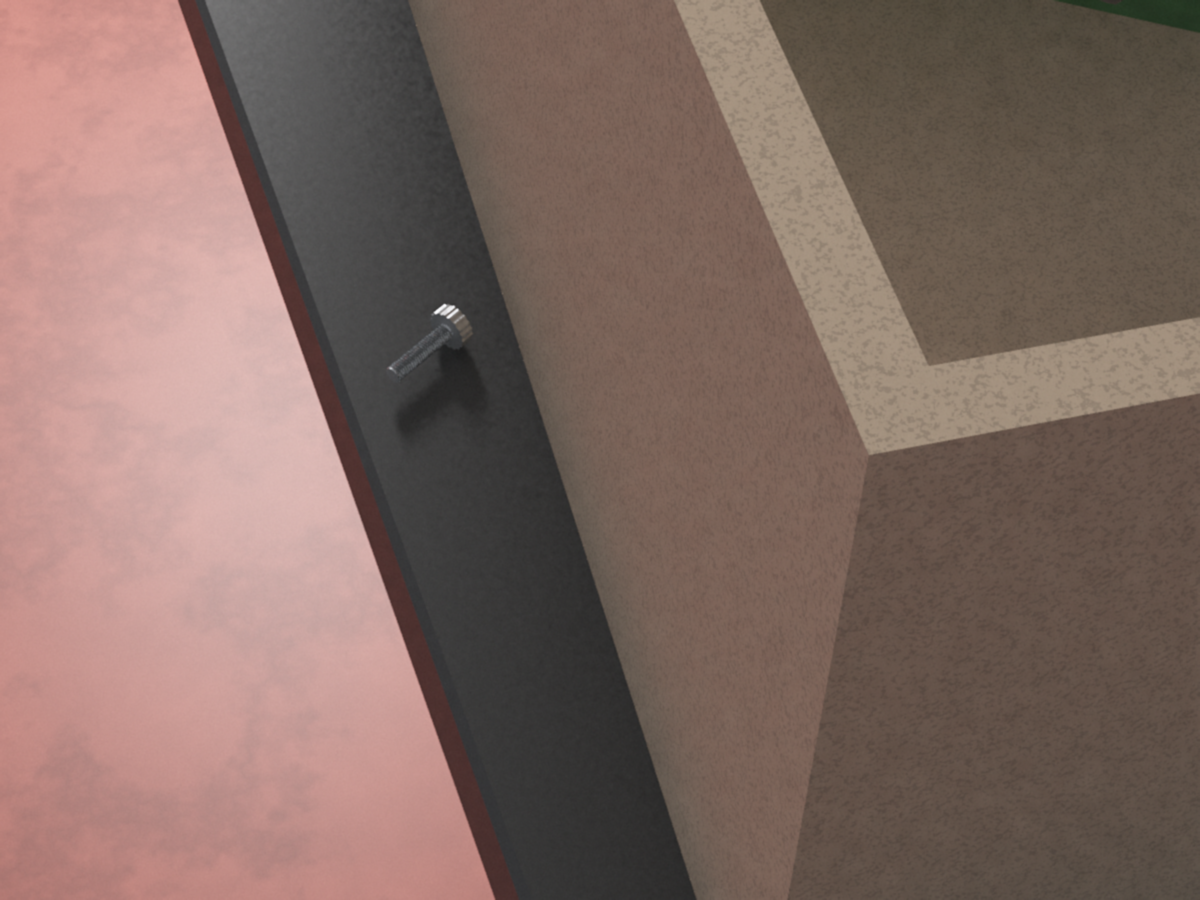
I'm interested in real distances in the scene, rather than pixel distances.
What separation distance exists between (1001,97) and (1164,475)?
0.937ft

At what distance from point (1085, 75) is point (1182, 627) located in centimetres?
27.5

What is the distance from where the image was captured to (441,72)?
0.560 metres

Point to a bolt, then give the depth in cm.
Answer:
(442, 334), 51.3 cm

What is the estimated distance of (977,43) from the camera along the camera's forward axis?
58.5cm

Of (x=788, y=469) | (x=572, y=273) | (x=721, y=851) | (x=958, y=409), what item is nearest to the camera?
(x=958, y=409)

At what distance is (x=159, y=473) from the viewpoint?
1.573 metres

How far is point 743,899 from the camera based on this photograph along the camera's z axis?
395 mm

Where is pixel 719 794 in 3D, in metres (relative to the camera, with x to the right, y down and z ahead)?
(0.020, 0.058, 0.399)

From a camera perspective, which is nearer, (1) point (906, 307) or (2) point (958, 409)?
(2) point (958, 409)

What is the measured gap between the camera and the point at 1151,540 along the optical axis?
31.3 cm

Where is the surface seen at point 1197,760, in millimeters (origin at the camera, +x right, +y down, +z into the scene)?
(91, 47, 364)

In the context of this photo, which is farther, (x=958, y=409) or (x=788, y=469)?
(x=788, y=469)

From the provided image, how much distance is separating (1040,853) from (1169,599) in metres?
0.066

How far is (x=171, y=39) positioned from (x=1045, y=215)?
4.587 ft

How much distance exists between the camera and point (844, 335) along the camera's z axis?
294 millimetres

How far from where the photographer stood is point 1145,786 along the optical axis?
0.366 meters

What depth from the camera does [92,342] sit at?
5.399 feet
